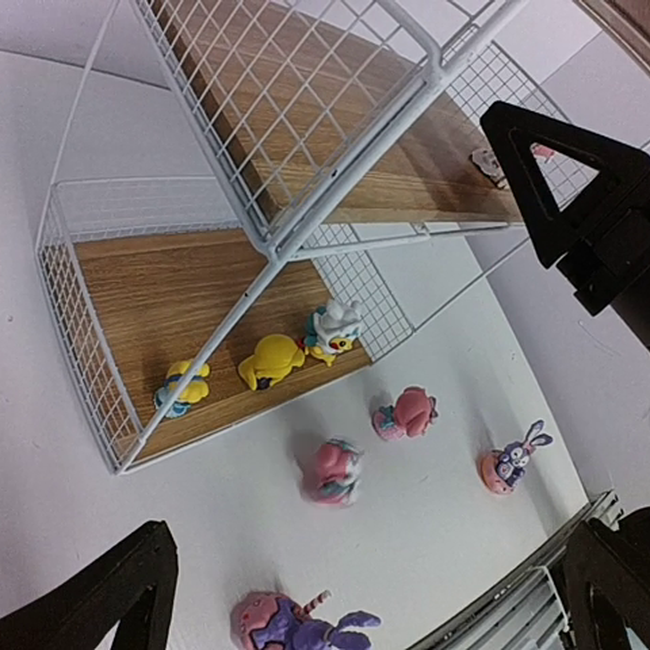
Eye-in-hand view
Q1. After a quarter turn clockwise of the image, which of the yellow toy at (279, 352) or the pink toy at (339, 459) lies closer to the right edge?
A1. The yellow toy

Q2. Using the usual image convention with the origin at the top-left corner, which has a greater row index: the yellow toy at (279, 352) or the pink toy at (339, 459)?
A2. The pink toy

